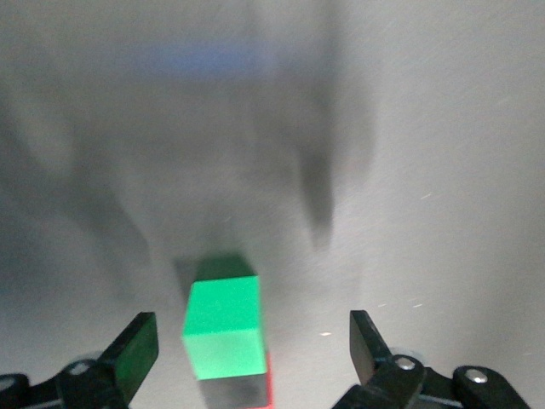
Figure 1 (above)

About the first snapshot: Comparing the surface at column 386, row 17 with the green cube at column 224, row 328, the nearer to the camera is the surface at column 386, row 17.
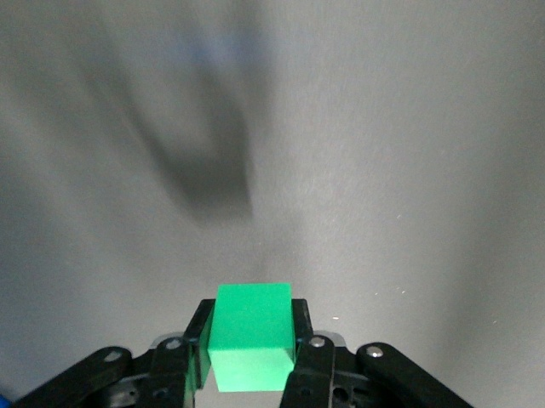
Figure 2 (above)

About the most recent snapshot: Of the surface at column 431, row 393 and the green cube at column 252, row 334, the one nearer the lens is the surface at column 431, row 393.
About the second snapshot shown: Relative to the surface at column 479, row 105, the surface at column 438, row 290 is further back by 84 millimeters.
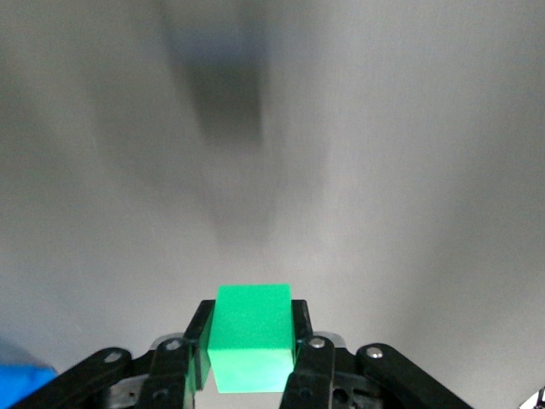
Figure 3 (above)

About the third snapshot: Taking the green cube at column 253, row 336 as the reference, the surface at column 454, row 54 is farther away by 34 millimeters.
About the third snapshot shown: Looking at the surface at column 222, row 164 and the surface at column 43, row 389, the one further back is the surface at column 222, row 164.
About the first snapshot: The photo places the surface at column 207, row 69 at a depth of 118 millimeters.
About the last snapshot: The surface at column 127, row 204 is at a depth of 241 millimeters.
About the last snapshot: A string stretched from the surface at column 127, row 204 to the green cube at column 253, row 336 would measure 156 millimeters.
